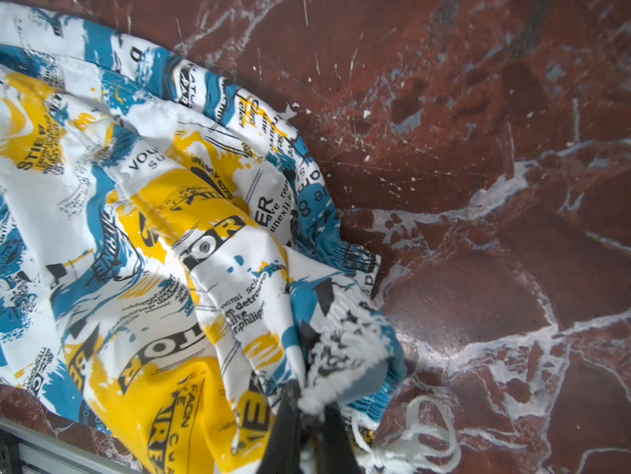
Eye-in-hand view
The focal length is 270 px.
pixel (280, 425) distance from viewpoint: 7 cm
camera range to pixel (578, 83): 14 cm
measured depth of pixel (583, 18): 13 cm
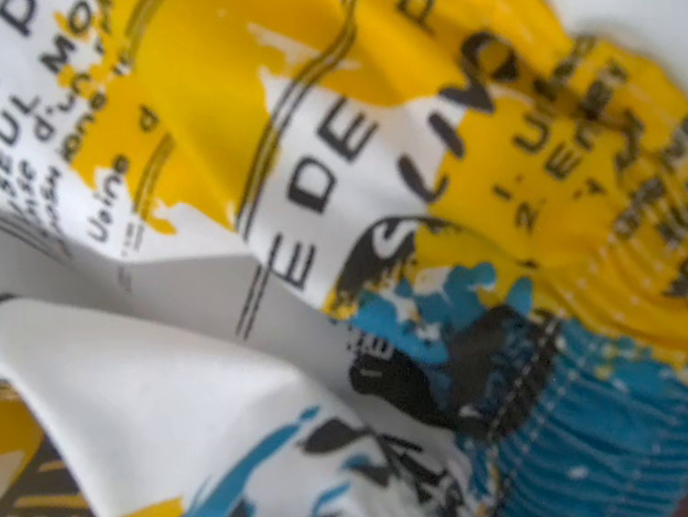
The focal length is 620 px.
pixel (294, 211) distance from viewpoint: 8 cm
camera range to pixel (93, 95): 9 cm
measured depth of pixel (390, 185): 7 cm
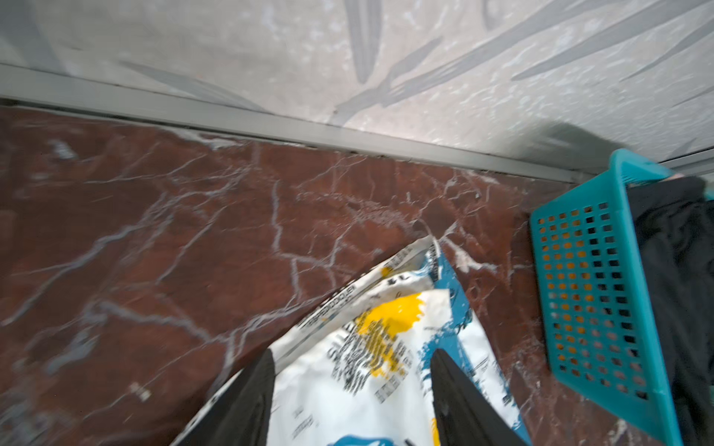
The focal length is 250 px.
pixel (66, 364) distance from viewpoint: 14 cm
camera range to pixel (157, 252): 16 cm
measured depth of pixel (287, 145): 21 cm
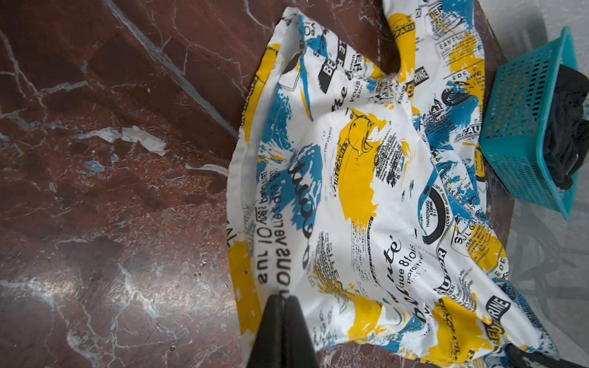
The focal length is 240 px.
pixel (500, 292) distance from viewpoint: 33 cm
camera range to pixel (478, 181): 39 cm
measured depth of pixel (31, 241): 15 cm
